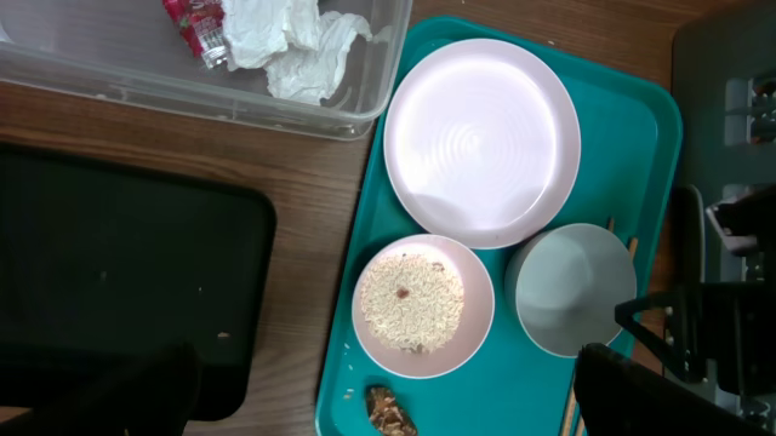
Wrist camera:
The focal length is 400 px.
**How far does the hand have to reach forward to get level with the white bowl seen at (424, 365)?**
17.9 cm.

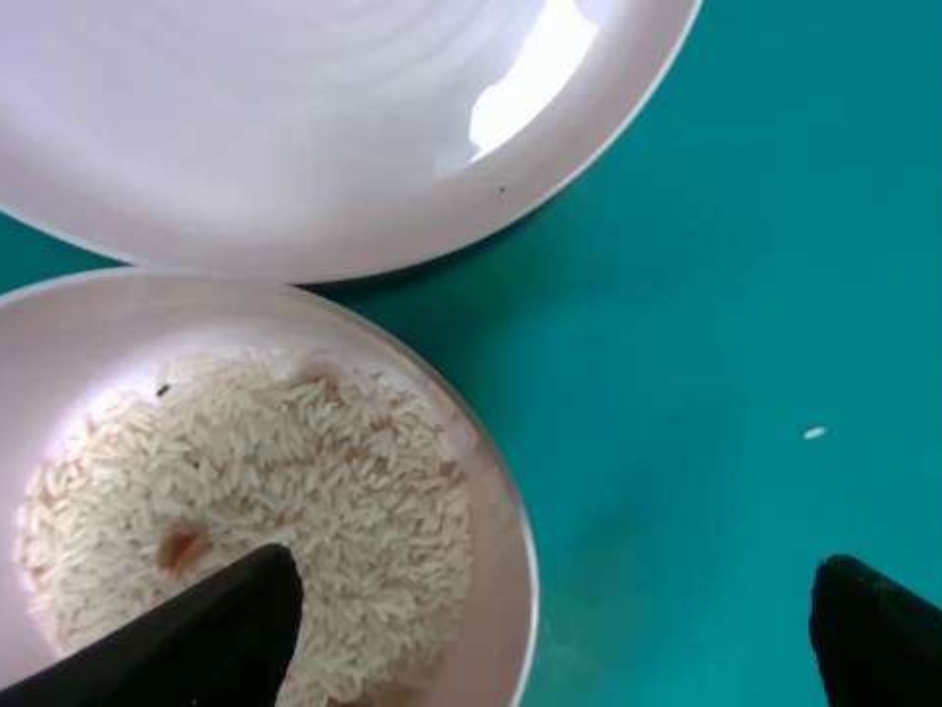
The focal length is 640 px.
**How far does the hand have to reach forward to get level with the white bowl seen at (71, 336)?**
3.6 cm.

